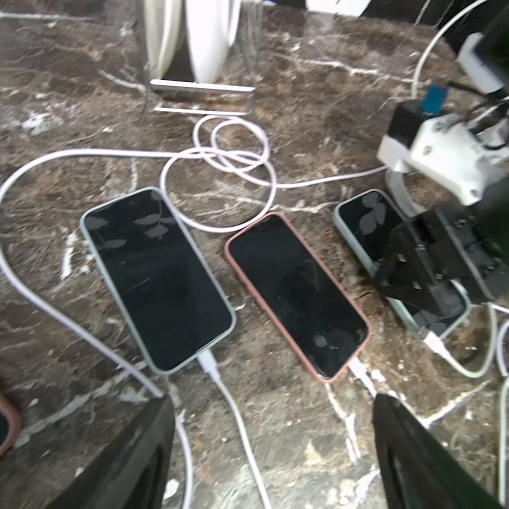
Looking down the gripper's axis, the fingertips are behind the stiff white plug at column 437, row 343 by 0.136 m.
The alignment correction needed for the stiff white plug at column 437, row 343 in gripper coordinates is 0.153 m to the right and 0.106 m down.
